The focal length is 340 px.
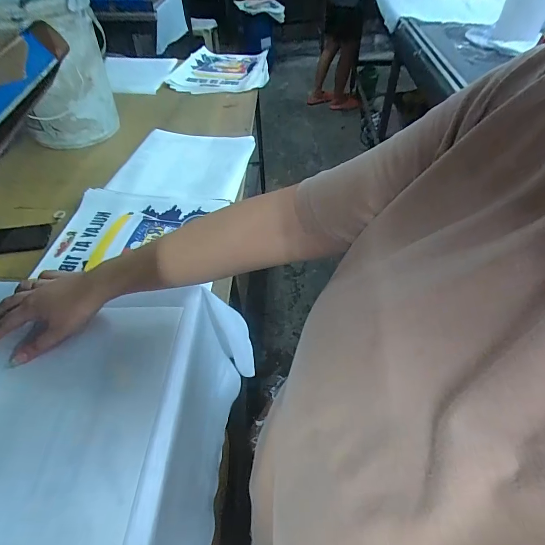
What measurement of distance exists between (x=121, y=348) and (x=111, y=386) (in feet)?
0.153

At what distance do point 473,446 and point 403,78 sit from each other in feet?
8.345

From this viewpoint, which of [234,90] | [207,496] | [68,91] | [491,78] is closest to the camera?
[491,78]

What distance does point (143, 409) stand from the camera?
1.214 ft

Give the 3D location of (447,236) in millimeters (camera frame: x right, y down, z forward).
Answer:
(105, -22, 204)

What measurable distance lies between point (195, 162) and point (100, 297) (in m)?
0.626

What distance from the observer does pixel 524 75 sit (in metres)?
0.185

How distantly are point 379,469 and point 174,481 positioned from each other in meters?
0.386

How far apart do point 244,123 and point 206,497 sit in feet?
4.198

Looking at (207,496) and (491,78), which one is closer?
(491,78)

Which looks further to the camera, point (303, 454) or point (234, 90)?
point (234, 90)

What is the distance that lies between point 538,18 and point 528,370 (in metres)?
1.730

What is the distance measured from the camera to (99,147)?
3.421ft

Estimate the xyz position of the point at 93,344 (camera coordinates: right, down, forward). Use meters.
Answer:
(-0.214, 0.086, 0.406)

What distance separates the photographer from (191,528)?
17.63 inches

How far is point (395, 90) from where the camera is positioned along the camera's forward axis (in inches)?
86.86

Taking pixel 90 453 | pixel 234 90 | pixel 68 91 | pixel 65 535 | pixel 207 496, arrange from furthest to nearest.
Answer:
pixel 234 90, pixel 68 91, pixel 207 496, pixel 90 453, pixel 65 535

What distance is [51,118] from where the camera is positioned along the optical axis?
920 mm

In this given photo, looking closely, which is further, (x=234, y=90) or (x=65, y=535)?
(x=234, y=90)

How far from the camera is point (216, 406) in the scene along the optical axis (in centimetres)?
53.6

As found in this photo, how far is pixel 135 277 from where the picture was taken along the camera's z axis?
0.380 m

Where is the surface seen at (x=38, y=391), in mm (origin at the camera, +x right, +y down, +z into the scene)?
(-254, 129, 370)

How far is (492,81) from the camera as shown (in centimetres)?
19.8
